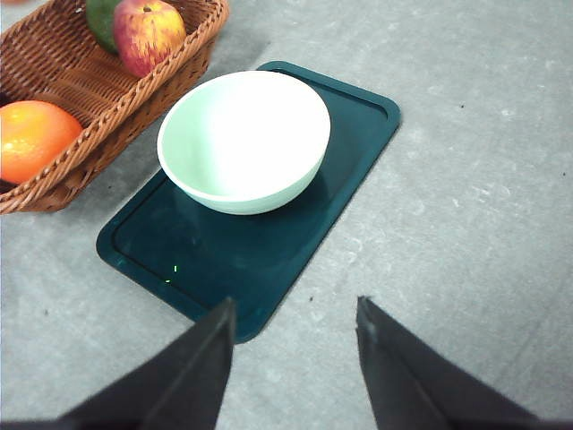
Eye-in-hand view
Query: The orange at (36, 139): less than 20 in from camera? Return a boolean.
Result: true
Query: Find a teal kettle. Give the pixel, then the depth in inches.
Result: I can't find the teal kettle in this picture.
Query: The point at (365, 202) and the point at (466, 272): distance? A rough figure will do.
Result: About 4 in, straight-line.
